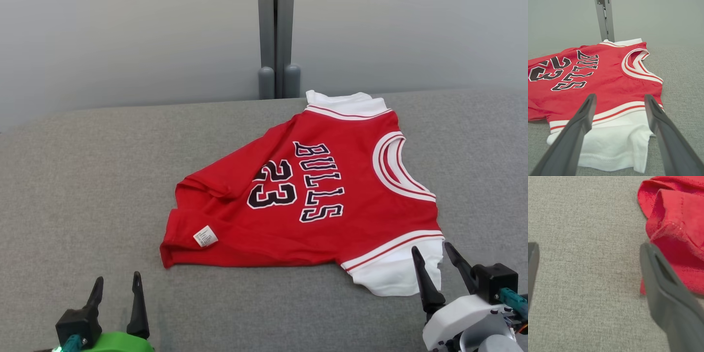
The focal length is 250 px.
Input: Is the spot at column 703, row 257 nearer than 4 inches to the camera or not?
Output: nope
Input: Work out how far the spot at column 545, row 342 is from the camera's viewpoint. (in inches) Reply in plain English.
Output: Depth: 6.5 inches.
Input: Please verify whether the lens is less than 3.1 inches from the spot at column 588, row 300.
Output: nope
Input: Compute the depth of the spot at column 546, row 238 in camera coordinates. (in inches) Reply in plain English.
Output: The depth is 8.8 inches.
